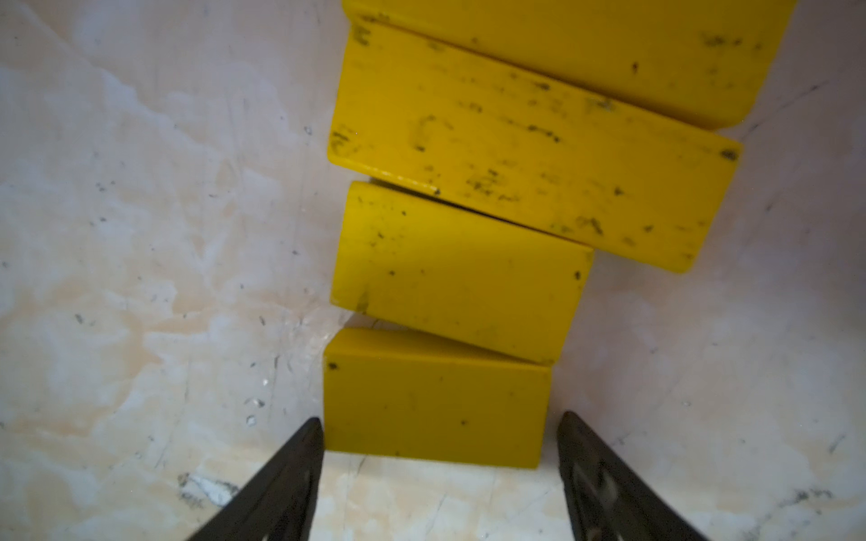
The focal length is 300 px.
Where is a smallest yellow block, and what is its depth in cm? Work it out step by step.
Pixel: (435, 402)
Edge pixels: (323, 386), (547, 406)
Span in pixels = √((547 - 323)² + (406 - 386)²) = 225 px
Physical span ≈ 6.0 cm
Distance = focal length · physical span / span in pixels = 300 · 6.0 / 225 = 8.0 cm
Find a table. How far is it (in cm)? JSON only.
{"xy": [140, 235], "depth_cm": 9.1}
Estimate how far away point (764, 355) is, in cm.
9.1
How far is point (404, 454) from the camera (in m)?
0.09
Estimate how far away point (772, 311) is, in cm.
8.8
